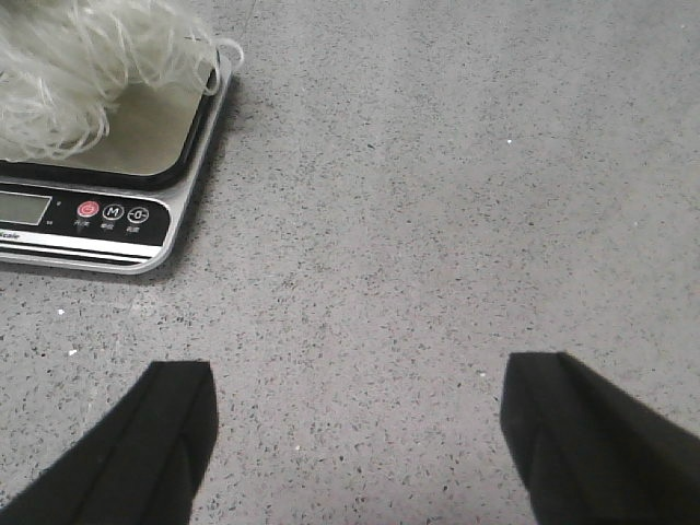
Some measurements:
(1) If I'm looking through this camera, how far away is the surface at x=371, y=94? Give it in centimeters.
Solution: About 43.9 cm.
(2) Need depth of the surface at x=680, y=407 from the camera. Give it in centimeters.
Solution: 29.8 cm.
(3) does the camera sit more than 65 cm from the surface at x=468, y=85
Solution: Nope.
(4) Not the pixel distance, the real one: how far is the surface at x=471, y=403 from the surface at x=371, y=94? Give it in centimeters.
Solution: I get 26.1 cm.
